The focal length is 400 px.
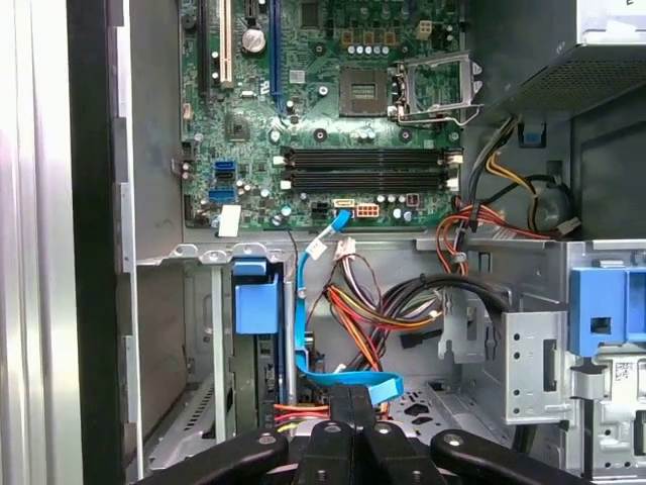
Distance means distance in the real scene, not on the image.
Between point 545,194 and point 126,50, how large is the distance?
0.36 metres

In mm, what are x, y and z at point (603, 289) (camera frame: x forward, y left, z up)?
(207, -147, -22)

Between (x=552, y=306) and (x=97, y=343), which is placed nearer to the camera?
(x=97, y=343)

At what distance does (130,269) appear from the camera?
0.664ft

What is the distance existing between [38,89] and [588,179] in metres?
0.51

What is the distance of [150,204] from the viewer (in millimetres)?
292

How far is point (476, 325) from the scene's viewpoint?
323 mm

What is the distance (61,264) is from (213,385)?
18.5cm

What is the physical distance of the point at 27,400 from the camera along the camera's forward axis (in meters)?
0.37

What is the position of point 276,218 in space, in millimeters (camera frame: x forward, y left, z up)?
(356, 42, 26)

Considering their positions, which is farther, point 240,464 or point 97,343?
point 97,343

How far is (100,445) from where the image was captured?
19.8cm

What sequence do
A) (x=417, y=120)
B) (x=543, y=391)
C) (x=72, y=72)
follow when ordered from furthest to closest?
1. (x=417, y=120)
2. (x=543, y=391)
3. (x=72, y=72)

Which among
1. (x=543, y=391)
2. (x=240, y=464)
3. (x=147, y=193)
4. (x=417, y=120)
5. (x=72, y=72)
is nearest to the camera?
(x=240, y=464)

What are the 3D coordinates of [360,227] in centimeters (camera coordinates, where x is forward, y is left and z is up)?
(37.0, -3.5, 1.8)

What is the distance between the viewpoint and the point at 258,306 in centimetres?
21.6

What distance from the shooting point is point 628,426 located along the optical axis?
21.8 cm

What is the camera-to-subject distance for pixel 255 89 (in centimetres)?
35.4

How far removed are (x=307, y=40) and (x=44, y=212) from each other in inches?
11.39

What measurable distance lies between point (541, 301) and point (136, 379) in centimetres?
23.3

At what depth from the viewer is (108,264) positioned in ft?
0.65

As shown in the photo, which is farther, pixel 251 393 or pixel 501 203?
pixel 501 203

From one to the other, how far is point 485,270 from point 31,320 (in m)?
0.41
